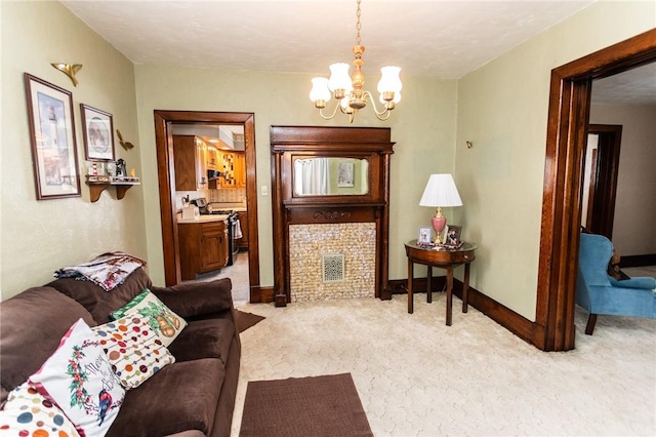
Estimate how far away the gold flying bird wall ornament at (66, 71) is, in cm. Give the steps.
Edge pixels: (51, 62), (77, 86)
True size: about 22.9 cm
Size in pixels = sqrt((77 - 51)^2 + (86 - 62)^2) = 35 px
Focal length: about 320 px
Distance from the camera = focal length * true size / size in pixels = 320 * 22.9 / 35 = 209.4 cm
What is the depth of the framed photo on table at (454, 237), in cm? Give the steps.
Edge pixels: (454, 225), (454, 246)
True size: about 22.2 cm
Size in pixels = 246 - 225 = 21 px
Distance from the camera = focal length * true size / size in pixels = 320 * 22.2 / 21 = 338.3 cm
